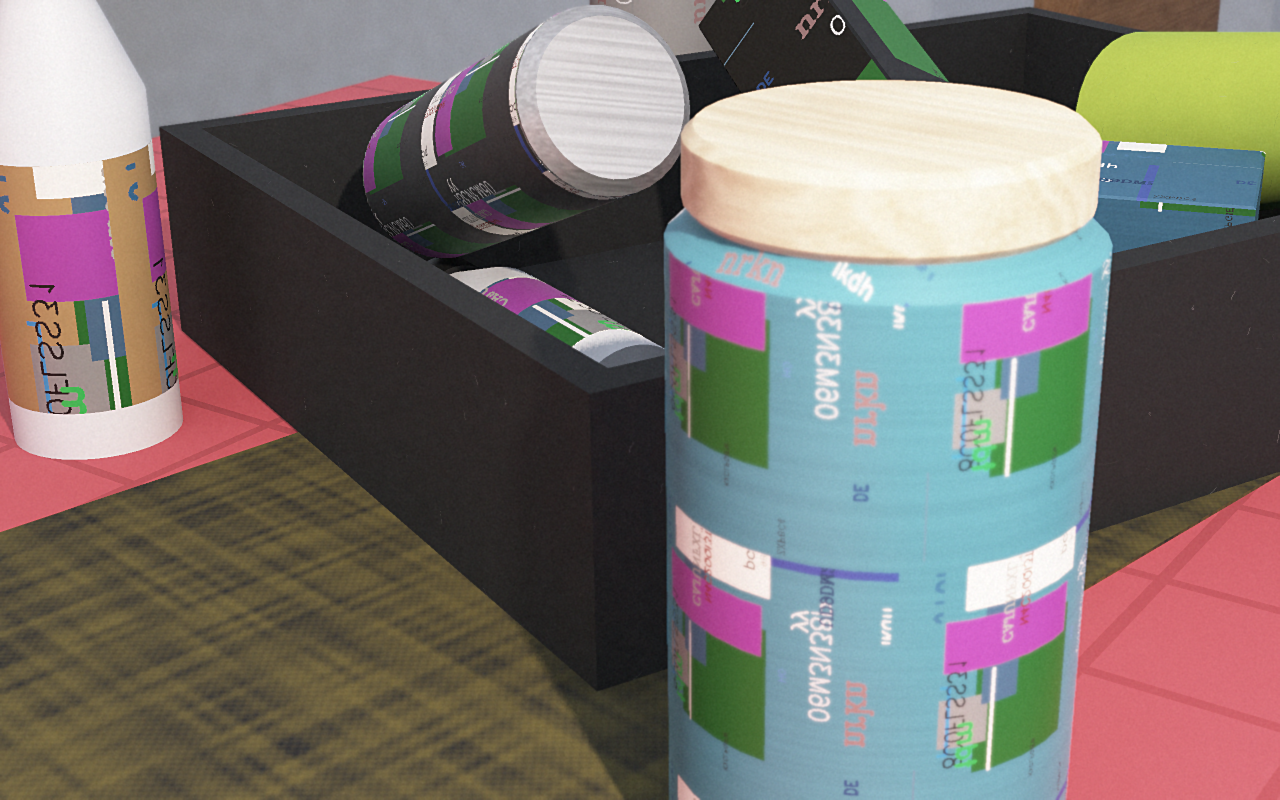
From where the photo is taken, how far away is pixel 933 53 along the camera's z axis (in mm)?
804

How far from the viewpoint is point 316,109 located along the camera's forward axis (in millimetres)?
669

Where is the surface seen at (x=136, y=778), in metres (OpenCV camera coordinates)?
(-0.109, 0.082, 0.406)

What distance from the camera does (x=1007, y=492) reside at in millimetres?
309

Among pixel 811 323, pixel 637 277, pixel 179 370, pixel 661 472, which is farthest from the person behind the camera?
pixel 637 277

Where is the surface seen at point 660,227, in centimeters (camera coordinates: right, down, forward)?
(0.8, -7.0, 75.8)

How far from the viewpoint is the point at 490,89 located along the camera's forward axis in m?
0.516

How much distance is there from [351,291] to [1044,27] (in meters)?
0.414

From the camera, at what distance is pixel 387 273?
1.627 feet

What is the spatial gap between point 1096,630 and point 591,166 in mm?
179

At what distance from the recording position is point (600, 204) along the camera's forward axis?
52.6cm

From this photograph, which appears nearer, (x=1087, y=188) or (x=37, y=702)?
(x=1087, y=188)

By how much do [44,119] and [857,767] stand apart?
326 mm

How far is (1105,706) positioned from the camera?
1.411 ft

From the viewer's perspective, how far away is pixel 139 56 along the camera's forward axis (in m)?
4.418

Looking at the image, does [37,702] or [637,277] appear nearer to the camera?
[37,702]

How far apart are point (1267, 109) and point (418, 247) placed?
285 mm
